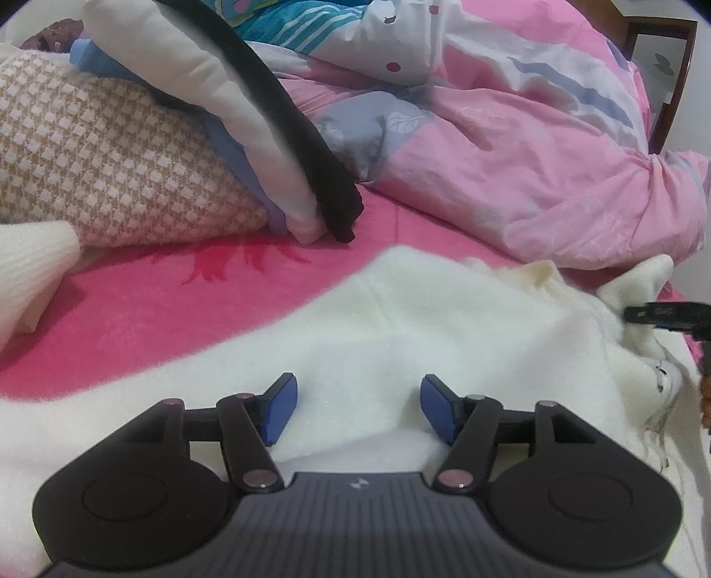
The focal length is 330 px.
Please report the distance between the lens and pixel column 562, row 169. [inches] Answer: 14.0in.
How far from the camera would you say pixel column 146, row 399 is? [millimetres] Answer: 136mm.
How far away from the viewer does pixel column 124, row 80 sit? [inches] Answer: 6.1in.
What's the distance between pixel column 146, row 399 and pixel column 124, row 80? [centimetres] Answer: 22.1cm.
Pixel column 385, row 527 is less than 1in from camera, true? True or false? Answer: False.
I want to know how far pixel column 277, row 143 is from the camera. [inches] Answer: 8.2in.
